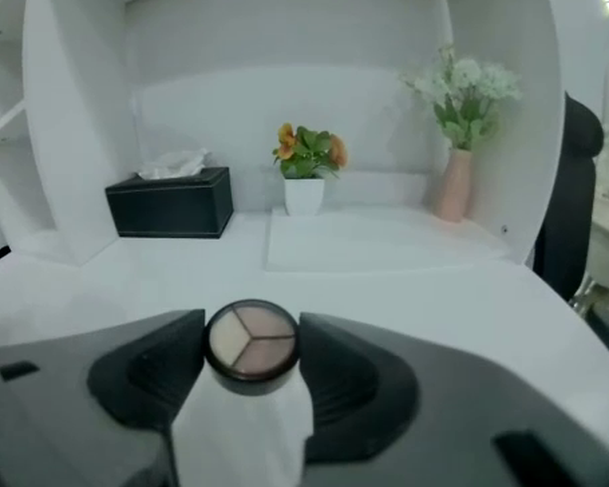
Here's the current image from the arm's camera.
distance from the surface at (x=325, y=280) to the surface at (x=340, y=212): 192 mm
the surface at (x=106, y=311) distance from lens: 151 mm
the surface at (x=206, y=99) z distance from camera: 302 mm
